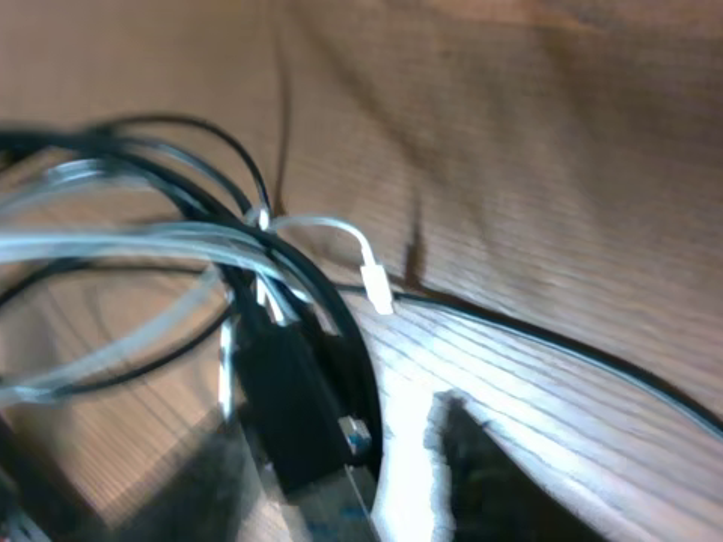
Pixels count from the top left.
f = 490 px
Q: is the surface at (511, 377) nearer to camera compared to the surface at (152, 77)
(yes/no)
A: yes
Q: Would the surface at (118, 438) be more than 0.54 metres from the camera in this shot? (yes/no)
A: no
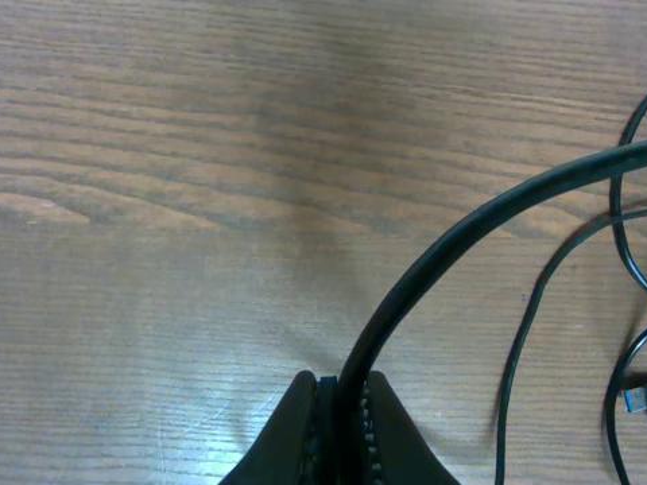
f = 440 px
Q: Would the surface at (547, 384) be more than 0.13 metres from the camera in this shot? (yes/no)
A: yes
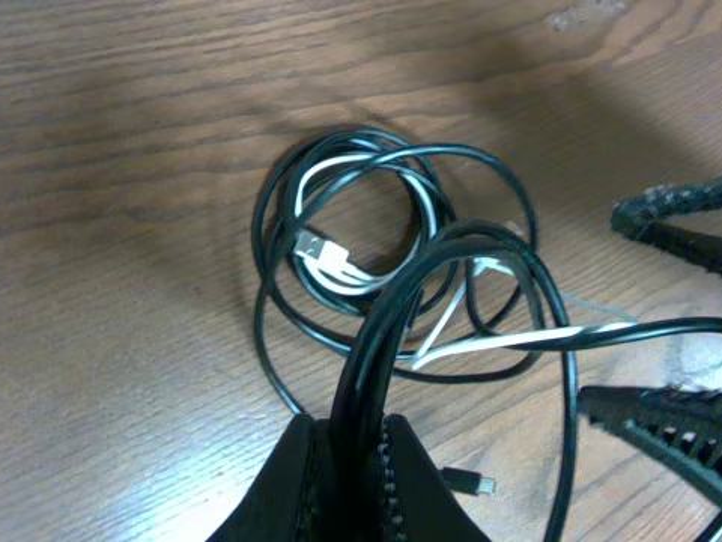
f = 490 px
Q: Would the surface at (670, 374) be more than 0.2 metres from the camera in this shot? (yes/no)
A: yes
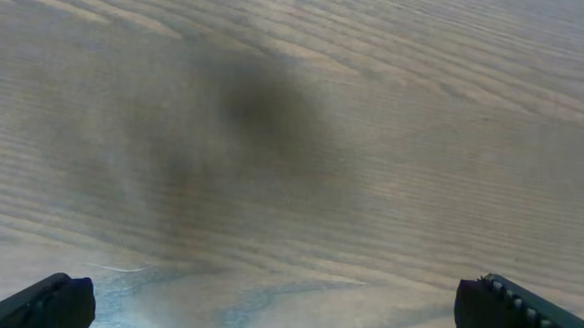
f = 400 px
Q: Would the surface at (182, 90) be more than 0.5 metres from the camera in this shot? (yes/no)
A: no
